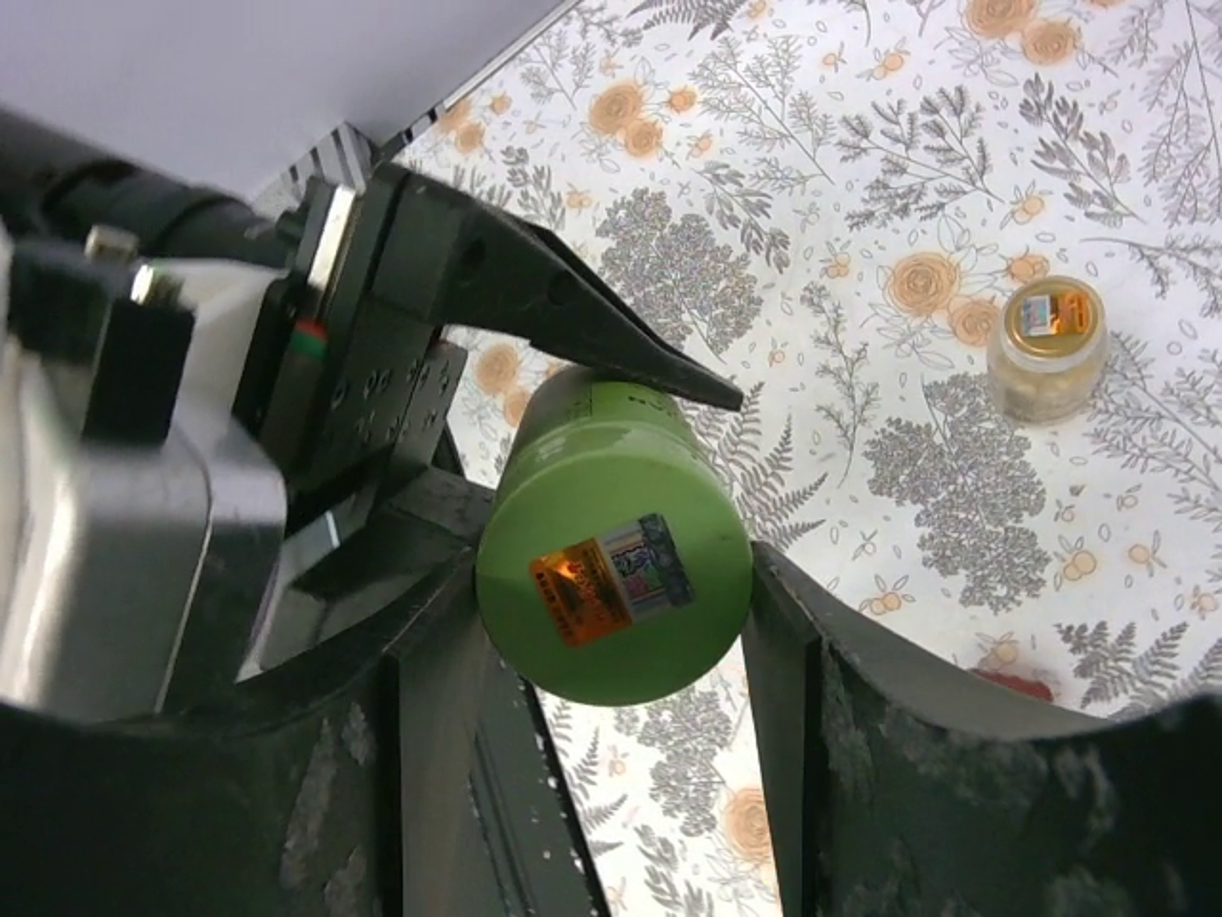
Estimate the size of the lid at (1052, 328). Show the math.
Real size ≈ 3.6 cm
Edge pixels: (1052, 277), (1052, 358)
Apparent size = 358 - 277 = 81 px
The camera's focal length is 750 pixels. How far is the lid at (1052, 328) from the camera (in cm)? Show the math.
Depth = focal length · real size / apparent size = 750 · 3.6 / 81 = 33.3 cm
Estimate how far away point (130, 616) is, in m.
0.080
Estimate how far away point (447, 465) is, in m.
0.568
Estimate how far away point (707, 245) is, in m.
0.513
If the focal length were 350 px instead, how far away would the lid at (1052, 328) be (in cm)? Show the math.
Depth = focal length · real size / apparent size = 350 · 3.6 / 81 = 15.6 cm
